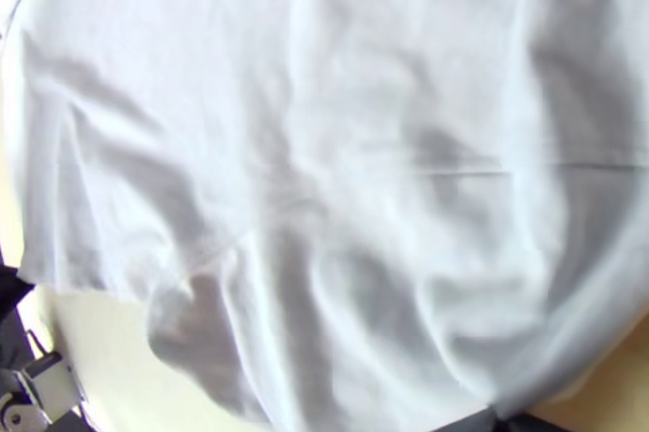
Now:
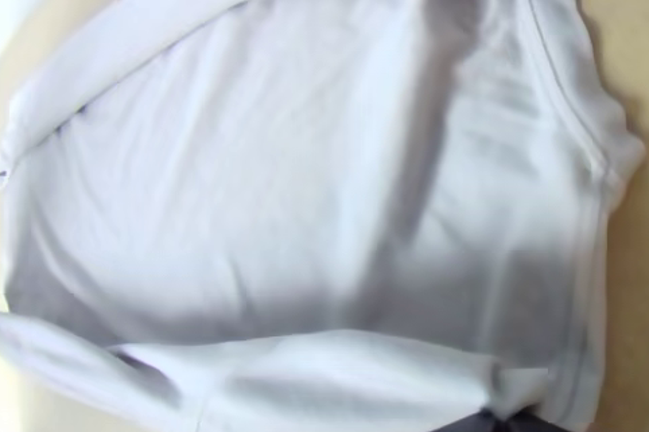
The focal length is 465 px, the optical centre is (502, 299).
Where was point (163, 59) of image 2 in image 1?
out of view
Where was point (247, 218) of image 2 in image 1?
out of view
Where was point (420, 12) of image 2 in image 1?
out of view
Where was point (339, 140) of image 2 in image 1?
out of view
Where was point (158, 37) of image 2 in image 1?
out of view
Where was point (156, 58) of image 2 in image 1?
out of view
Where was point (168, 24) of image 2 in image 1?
out of view
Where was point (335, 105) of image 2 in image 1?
out of view
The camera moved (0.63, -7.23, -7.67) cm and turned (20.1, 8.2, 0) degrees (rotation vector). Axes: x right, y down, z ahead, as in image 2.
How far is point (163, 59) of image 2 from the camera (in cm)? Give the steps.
In image 1: out of view, so can't triangulate
Depth ~ 21.6 cm
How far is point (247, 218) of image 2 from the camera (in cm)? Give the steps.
In image 1: out of view, so can't triangulate
Depth ~ 20.6 cm
